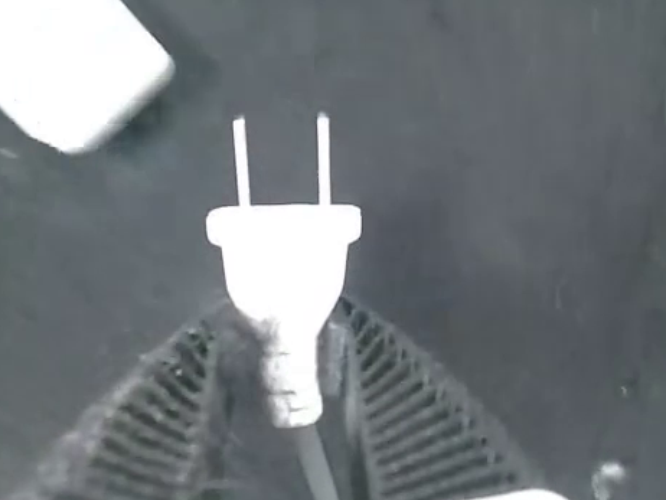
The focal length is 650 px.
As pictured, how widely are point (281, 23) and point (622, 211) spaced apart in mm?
97

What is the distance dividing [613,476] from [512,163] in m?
0.093

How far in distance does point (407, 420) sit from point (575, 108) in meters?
0.101

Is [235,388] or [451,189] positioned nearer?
[235,388]

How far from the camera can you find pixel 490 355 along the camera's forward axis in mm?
172

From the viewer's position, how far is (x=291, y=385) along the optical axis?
116 mm

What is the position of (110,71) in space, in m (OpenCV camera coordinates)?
(-0.044, -0.035, 0.128)

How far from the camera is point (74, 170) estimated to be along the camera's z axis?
14.8cm

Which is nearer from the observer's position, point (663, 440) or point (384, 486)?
point (384, 486)

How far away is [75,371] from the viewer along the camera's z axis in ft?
0.516

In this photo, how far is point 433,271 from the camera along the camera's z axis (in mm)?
165

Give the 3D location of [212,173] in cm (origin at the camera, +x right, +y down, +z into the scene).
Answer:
(-2.8, -1.8, 15.2)

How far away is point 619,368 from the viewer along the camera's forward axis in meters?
0.177

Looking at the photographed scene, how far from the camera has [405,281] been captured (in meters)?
0.164

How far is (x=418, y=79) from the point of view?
154mm

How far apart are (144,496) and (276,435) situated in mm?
87

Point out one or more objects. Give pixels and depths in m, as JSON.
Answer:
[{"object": "white two-prong plug", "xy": [284, 252], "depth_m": 0.108}]

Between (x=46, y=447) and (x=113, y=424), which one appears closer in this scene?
(x=113, y=424)
